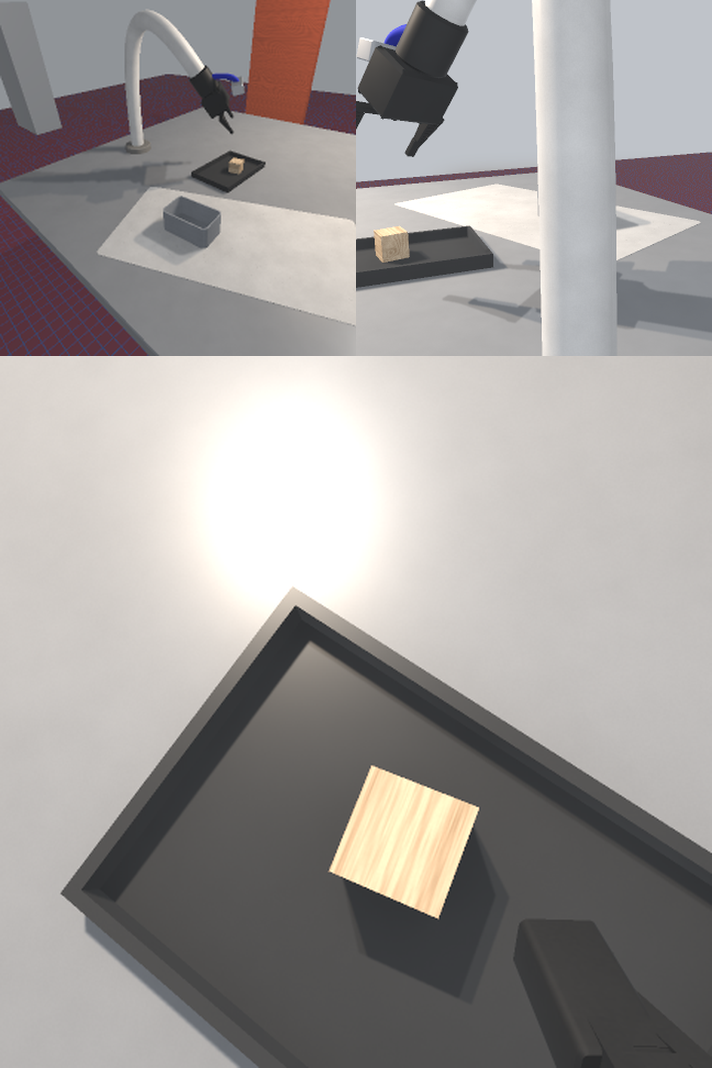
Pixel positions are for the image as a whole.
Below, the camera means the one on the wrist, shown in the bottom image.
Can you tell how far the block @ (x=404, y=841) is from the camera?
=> 18.9 centimetres.
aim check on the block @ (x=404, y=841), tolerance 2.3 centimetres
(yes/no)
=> No.
